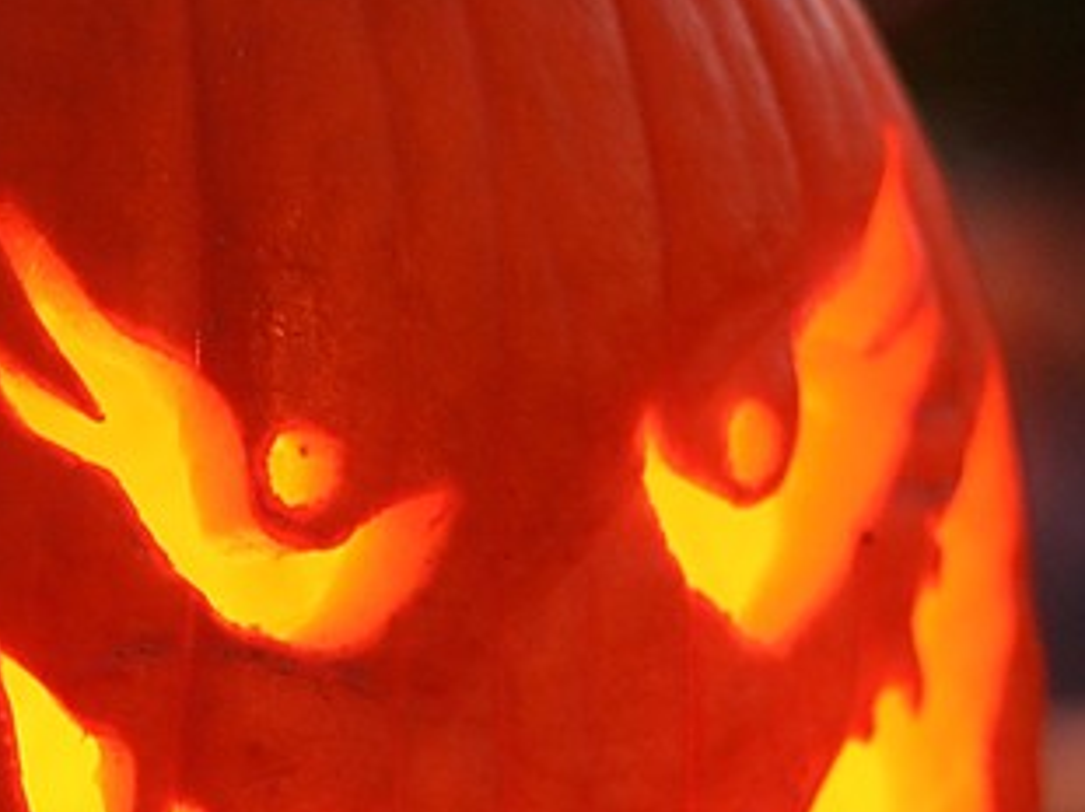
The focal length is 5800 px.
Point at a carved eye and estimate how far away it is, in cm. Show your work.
Pixel: (817, 442)
Endpoints: (726, 617), (901, 162)
Span in the image = √((901 - 726)² + (617 - 162)²) = 487 px
Physical span ≈ 7.5 cm
Distance = focal length × physical span / span in the image = 5800 × 7.5 / 487 = 89.3 cm
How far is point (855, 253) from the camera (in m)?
0.901
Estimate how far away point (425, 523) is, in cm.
84.4
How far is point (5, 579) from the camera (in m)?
0.829
